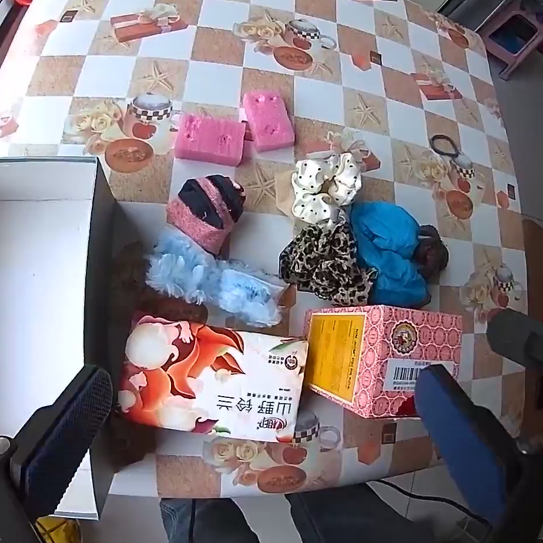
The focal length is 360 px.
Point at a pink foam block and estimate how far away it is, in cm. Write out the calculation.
Location: (204, 138)
Opposite edges: (177, 134), (243, 144)
Span in pixels = √((243 - 177)² + (144 - 134)²) = 67 px
Actual span ≈ 6.9 cm
Depth = focal length · actual span / span in pixels = 360 · 6.9 / 67 = 37.1 cm
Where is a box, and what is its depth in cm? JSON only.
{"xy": [366, 356], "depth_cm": 23.4}
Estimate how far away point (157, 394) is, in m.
0.265
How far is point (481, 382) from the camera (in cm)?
41.1
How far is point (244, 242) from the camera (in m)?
0.367
